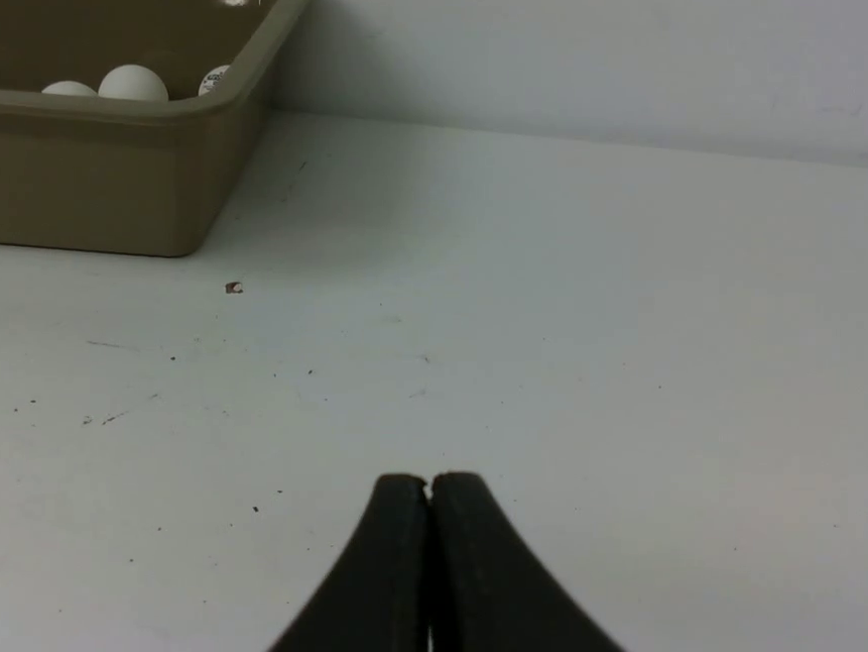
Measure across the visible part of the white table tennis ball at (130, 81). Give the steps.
Physical span ≈ 3.4 cm
Endpoints: (101, 80), (164, 83)
Span in the image = √((164 - 101)² + (83 - 80)²) = 63 px
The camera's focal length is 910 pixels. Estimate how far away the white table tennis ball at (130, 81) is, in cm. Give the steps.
Distance = focal length · physical span / span in the image = 910 · 3.4 / 63 = 49.1 cm
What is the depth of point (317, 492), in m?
0.33
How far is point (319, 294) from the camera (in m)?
0.43
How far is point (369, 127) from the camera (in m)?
0.59
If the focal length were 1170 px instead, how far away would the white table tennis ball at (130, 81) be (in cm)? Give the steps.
Distance = focal length · physical span / span in the image = 1170 · 3.4 / 63 = 63.1 cm
